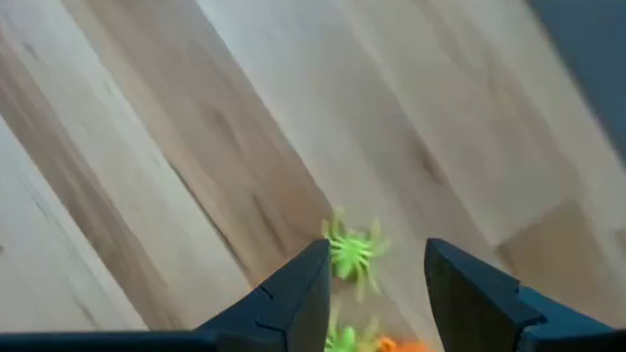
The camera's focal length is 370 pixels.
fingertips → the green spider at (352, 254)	3.8 centimeters.
